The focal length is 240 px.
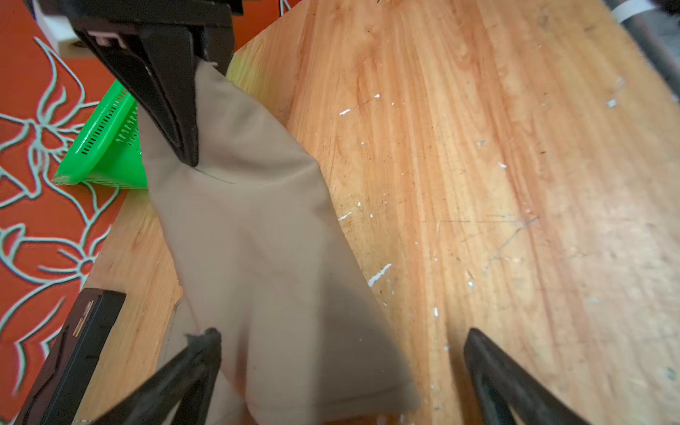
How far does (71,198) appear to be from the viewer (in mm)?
442

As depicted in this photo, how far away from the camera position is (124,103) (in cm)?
31.9

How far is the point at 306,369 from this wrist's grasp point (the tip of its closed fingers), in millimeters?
44

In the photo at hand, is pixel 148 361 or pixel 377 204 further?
pixel 148 361

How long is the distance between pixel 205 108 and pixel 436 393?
185 mm

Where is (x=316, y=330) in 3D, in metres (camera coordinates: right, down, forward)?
(-0.015, 0.062, 0.126)

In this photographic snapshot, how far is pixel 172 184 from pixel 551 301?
21.9cm

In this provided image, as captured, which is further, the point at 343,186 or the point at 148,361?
the point at 148,361

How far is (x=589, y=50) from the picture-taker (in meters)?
0.14

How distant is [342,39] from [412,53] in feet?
0.36

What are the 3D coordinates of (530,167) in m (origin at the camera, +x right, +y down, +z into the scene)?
(0.100, -0.019, 0.128)

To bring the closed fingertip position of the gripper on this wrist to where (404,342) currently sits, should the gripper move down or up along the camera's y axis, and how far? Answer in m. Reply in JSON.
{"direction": "down", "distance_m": 0.018}

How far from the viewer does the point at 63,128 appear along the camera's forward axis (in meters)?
0.45

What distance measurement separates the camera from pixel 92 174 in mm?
322

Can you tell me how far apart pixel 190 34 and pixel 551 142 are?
7.62 inches

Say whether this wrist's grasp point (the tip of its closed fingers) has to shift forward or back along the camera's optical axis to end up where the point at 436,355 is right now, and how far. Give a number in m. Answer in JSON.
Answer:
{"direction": "forward", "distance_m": 0.022}

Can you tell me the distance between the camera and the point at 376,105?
20.9 cm

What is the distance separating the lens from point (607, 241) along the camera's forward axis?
10.2cm

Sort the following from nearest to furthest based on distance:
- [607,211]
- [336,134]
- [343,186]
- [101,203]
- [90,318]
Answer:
[607,211], [343,186], [336,134], [90,318], [101,203]

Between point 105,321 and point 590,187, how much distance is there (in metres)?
0.47

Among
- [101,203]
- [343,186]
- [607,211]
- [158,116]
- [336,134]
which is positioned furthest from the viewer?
[101,203]

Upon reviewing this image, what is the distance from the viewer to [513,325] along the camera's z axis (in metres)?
0.11

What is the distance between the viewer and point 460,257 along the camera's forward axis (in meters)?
0.13

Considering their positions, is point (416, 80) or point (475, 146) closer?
point (475, 146)

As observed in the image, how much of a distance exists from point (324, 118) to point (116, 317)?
35.2 cm

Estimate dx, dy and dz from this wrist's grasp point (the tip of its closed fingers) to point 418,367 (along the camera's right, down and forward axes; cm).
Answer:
(3.7, 2.5, 2.4)

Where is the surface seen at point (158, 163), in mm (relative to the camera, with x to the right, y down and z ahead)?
(-125, -26, 160)
